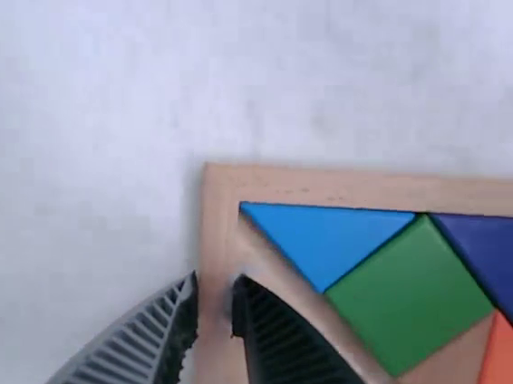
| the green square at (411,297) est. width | 0.03 meters |
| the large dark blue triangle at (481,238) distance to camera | 0.11 meters |
